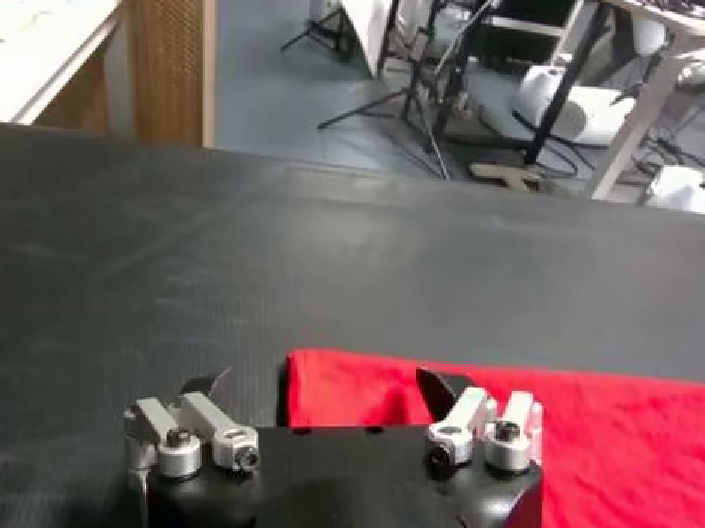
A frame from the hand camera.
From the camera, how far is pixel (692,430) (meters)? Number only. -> 0.25
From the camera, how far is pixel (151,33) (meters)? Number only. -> 0.79
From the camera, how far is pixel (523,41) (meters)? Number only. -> 3.45
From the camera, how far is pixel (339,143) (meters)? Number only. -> 2.14
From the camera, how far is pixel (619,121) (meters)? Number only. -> 2.67
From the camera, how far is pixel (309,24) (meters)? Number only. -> 3.18
